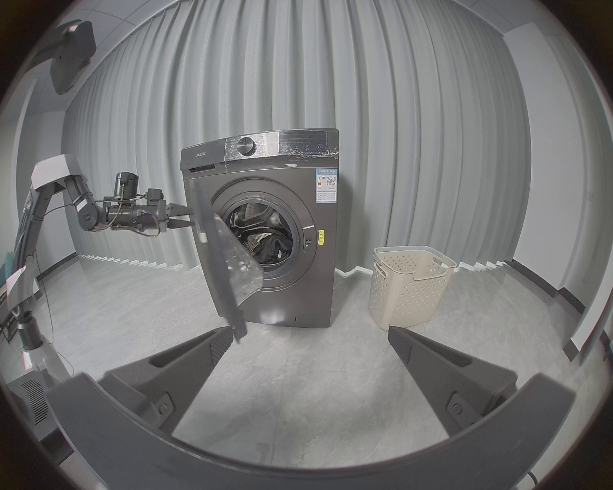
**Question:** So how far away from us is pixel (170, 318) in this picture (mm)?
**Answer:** 752 mm

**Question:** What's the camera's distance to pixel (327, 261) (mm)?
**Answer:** 610 mm

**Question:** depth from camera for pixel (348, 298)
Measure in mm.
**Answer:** 971 mm

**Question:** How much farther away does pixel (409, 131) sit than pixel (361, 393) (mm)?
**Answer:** 379 mm

